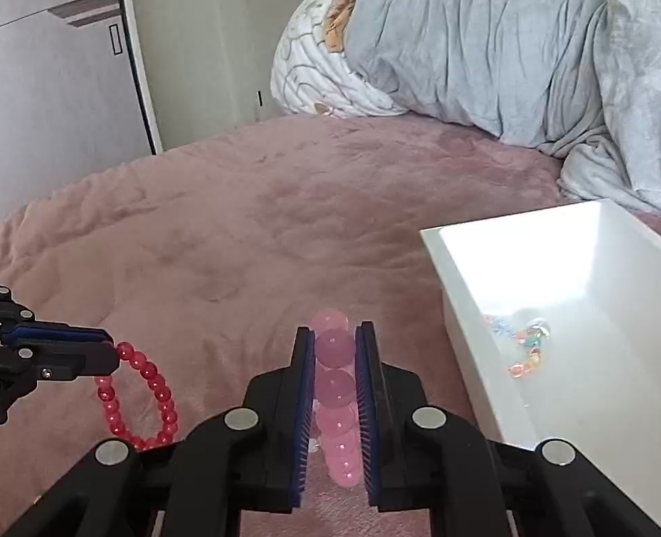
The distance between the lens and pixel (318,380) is 11.3 cm.
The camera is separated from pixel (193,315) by 43.5 cm.
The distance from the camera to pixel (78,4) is 128.0 cm.
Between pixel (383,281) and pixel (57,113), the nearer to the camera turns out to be pixel (383,281).
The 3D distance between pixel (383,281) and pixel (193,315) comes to 20.7 cm.
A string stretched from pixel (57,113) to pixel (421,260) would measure 171.9 cm.
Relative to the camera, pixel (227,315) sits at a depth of 43.3 cm.
